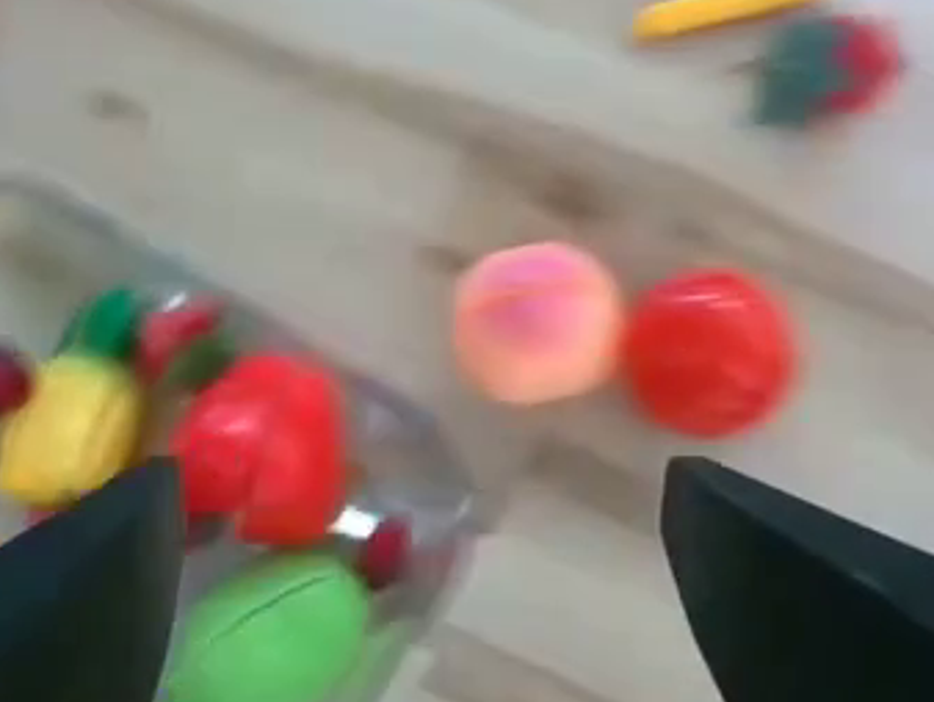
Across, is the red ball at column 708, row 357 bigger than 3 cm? Yes.
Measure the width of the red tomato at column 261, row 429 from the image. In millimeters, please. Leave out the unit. 54
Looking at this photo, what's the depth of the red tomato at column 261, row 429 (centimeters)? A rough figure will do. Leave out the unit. 28
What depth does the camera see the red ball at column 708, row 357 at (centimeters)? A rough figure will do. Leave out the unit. 27
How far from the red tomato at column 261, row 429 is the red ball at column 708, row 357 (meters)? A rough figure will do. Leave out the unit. 0.14
